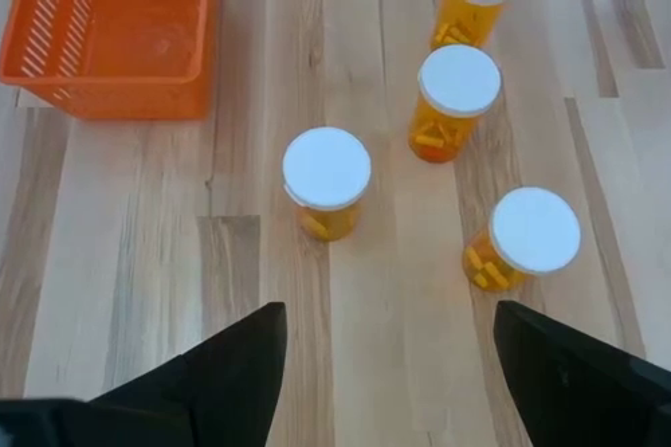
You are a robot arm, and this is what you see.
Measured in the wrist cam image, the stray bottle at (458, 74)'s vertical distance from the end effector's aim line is 6.3 centimetres up.
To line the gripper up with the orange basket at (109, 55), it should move 18.9 centimetres left and 7.8 centimetres up.
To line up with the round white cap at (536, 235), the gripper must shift right.
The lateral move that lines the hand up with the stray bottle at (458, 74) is 4.6 centimetres right.
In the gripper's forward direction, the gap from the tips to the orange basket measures 24.0 centimetres.
